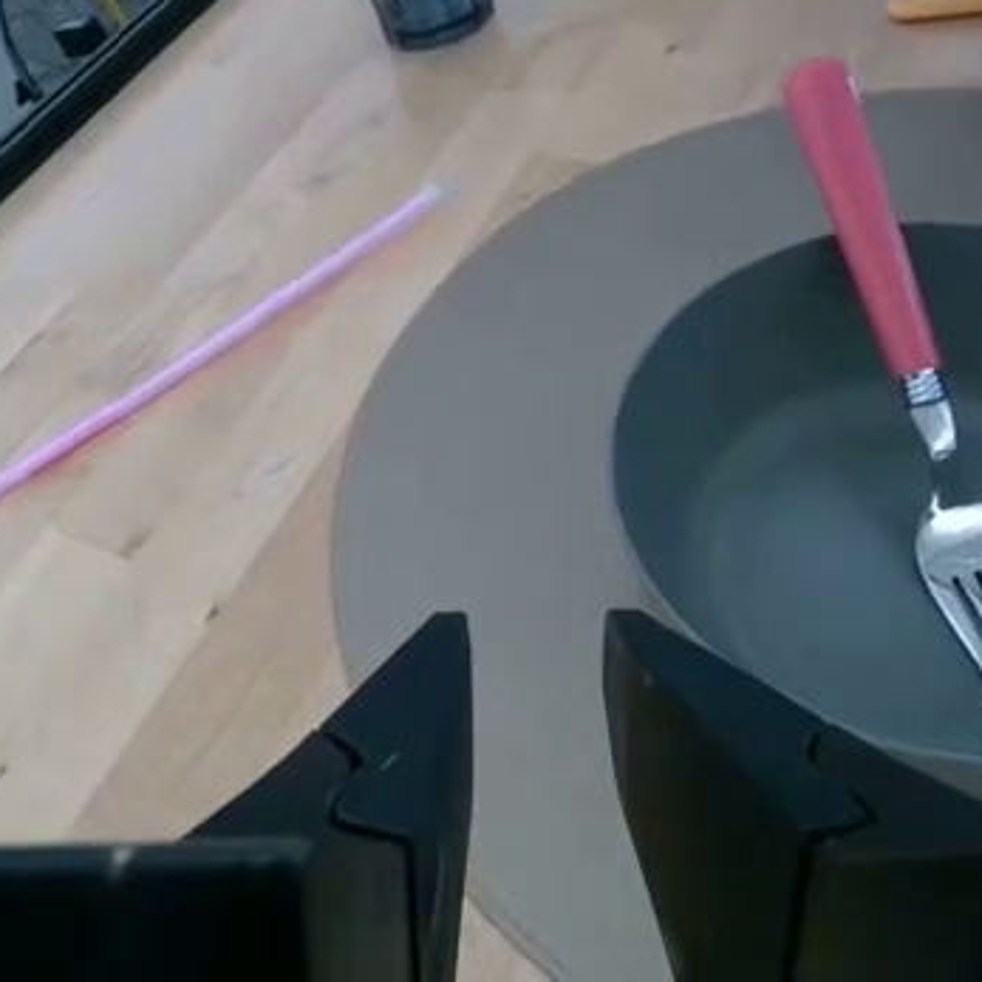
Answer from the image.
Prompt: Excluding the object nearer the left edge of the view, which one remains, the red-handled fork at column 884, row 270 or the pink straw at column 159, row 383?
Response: the red-handled fork

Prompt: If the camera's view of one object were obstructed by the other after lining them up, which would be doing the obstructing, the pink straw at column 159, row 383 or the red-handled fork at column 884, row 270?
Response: the red-handled fork

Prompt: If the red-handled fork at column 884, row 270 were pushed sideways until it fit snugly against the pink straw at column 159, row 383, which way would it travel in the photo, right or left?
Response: left

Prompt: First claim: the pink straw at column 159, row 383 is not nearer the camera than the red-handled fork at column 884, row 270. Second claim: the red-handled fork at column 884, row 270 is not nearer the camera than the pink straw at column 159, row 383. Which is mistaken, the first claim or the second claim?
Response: the second claim

